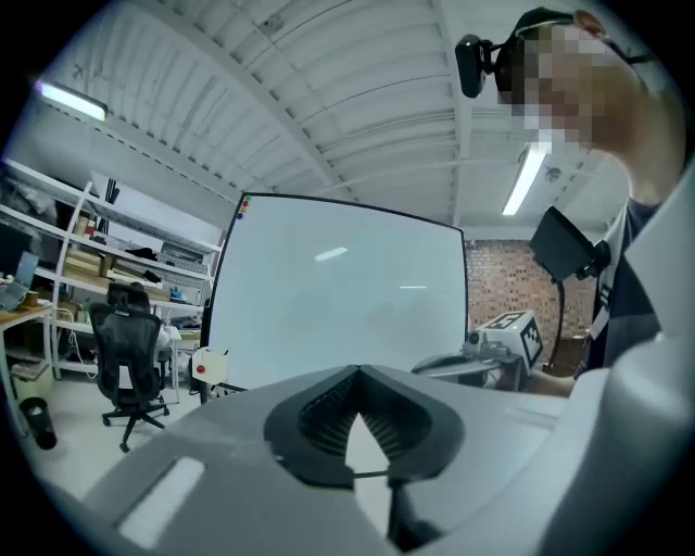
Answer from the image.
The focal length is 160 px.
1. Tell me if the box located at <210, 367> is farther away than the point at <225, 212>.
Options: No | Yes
No
